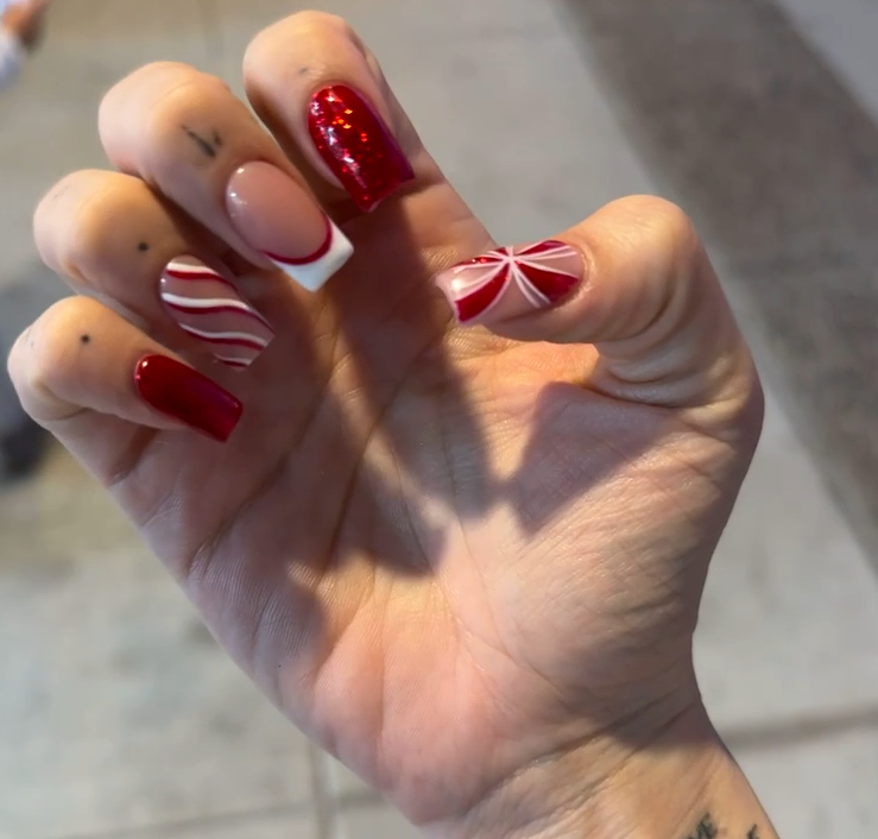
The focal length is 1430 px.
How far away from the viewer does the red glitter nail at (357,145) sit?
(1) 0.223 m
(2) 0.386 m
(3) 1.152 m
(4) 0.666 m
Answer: (1)
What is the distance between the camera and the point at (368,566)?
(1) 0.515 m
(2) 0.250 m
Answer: (2)
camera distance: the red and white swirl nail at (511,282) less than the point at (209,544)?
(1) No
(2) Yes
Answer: (2)
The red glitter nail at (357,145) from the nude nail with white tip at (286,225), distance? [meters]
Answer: 0.018 m
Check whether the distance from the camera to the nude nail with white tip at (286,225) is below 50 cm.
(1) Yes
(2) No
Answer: (1)
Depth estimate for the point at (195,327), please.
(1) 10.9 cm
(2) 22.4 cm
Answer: (2)
